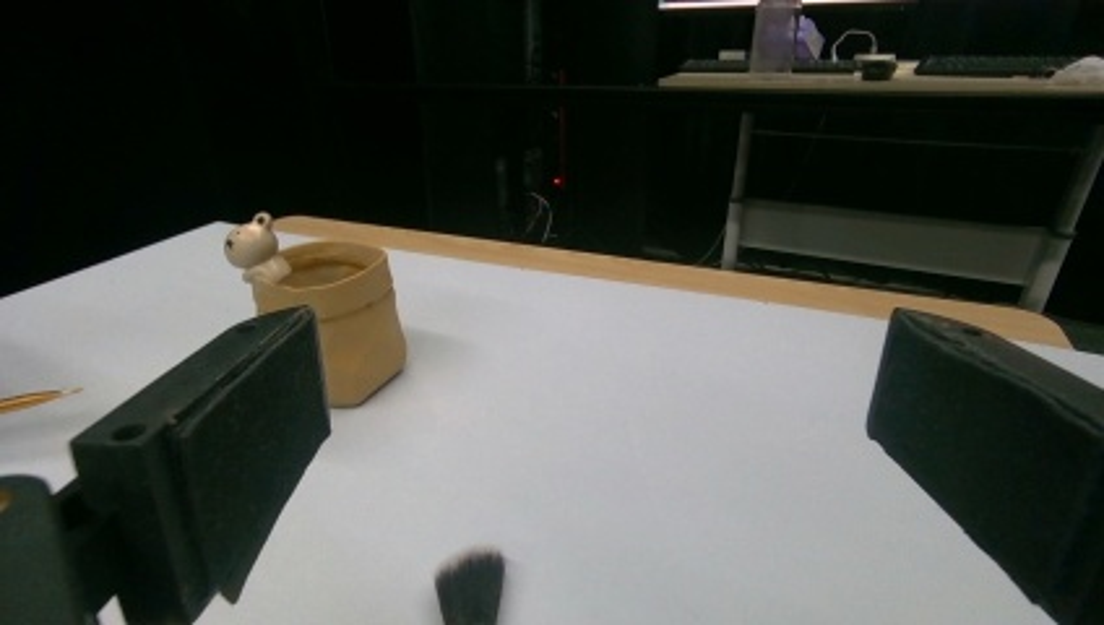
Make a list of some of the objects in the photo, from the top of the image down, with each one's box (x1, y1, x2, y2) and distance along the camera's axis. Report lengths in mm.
1. black keyboard: [914, 55, 1078, 78]; 1113 mm
2. black keyboard: [680, 57, 859, 73]; 1363 mm
3. desk: [659, 62, 1104, 310]; 1349 mm
4. white frog figurine: [224, 211, 292, 284]; 298 mm
5. desk: [0, 219, 1049, 625]; 282 mm
6. beige fabric pot: [253, 242, 406, 406]; 295 mm
7. black brush: [435, 549, 505, 625]; 211 mm

